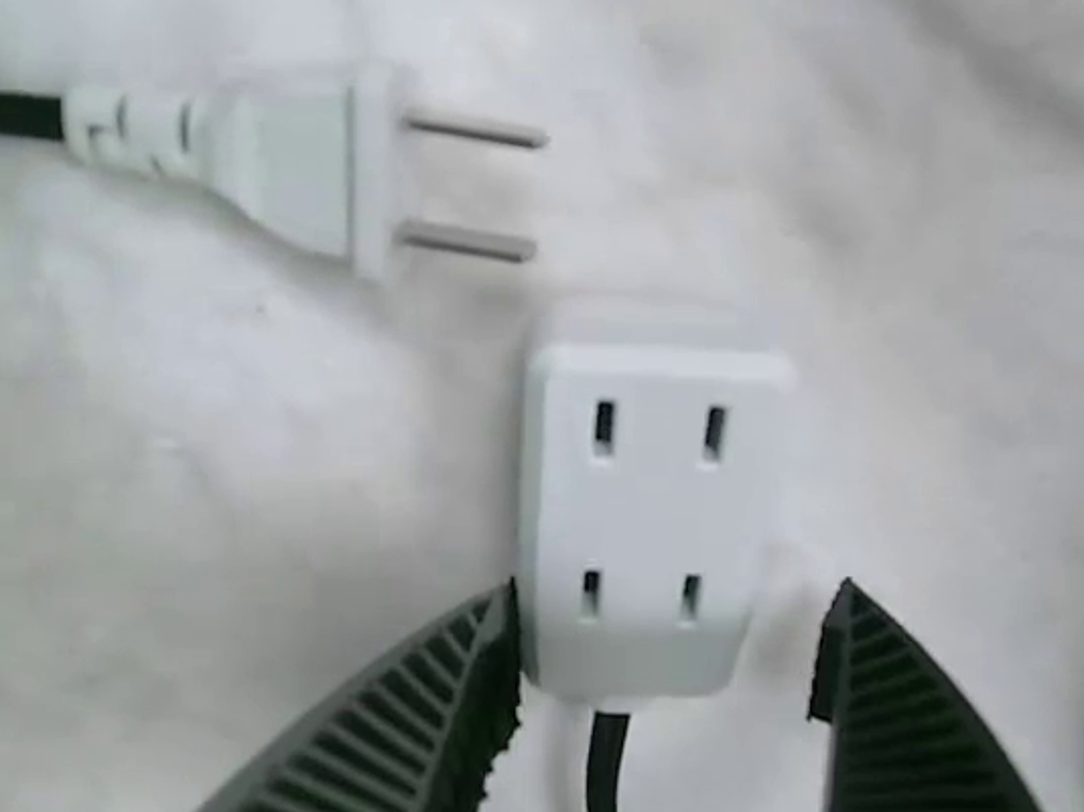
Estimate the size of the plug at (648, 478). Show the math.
Real span ≈ 5.1 cm
Edge pixels: (629, 705), (663, 307)
Span in pixels = sqrt((663 - 629)^2 + (705 - 307)^2) = 399 px
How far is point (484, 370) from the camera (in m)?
0.121
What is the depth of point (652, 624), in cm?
11.3
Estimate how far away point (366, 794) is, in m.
0.089
